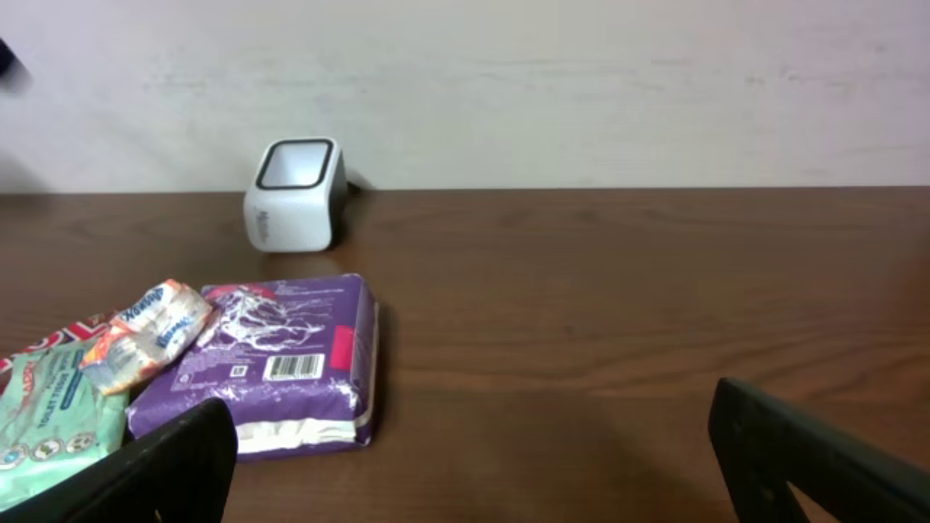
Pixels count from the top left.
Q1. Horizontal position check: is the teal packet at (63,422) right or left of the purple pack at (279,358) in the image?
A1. left

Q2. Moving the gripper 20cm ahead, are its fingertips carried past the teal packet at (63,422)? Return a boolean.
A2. true

